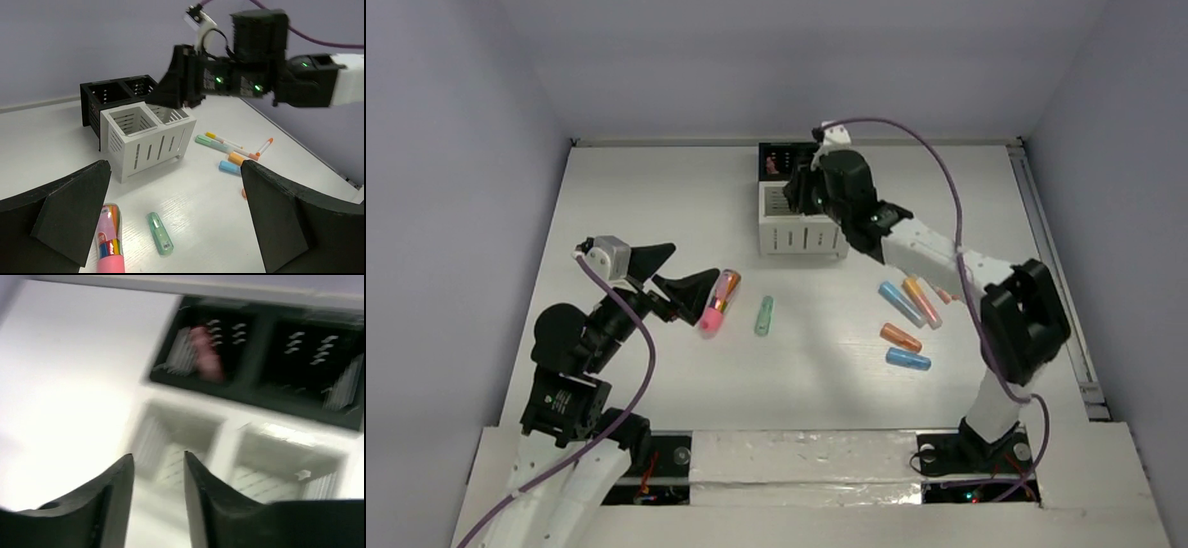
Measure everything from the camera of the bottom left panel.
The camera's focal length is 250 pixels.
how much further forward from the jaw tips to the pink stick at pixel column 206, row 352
173 millimeters.
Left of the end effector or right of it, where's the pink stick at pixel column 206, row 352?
Right.
